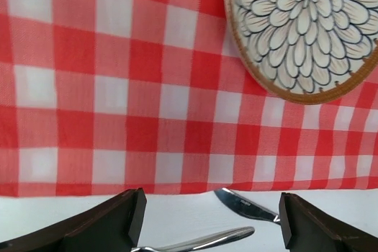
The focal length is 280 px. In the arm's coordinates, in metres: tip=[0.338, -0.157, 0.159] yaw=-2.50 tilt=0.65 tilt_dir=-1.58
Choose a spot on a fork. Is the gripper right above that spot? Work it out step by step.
Fork: at (193, 244)
Where the gripper would land: (153, 133)
Gap right in the image ≈ 0.038 m
Gap up in the image ≈ -0.147 m
Image right, in the arm's axes = (cos(yaw), sin(yaw)) = (cos(-2.50), sin(-2.50)) = (-0.801, -0.598)
Image up, in the arm's axes = (-sin(yaw), cos(yaw)) = (0.598, -0.801)
Move = gap right * image right + gap up * image up = 0.038 * (-0.801, -0.598) + (-0.147) * (0.598, -0.801) = (-0.118, 0.095) m
New position = tip + move = (0.338, -0.157) + (-0.118, 0.095) = (0.220, -0.062) m
Distance to move = sqrt((-0.118)^2 + 0.095^2) = 0.151 m
Lined up (within 0.02 m)? 0.151 >= 0.02, so no
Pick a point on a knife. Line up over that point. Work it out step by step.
Knife: at (243, 205)
Where the gripper would land: (153, 133)
Gap right in the image ≈ 0.105 m
Gap up in the image ≈ -0.106 m
Image right, in the arm's axes = (cos(yaw), sin(yaw)) = (cos(-2.50), sin(-2.50)) = (-0.801, -0.598)
Image up, in the arm's axes = (-sin(yaw), cos(yaw)) = (0.598, -0.801)
Move = gap right * image right + gap up * image up = 0.105 * (-0.801, -0.598) + (-0.106) * (0.598, -0.801) = (-0.147, 0.022) m
New position = tip + move = (0.338, -0.157) + (-0.147, 0.022) = (0.191, -0.135) m
Distance to move = sqrt((-0.147)^2 + 0.022^2) = 0.149 m
Lined up before moving (within 0.02 m)? 0.149 >= 0.02, so no
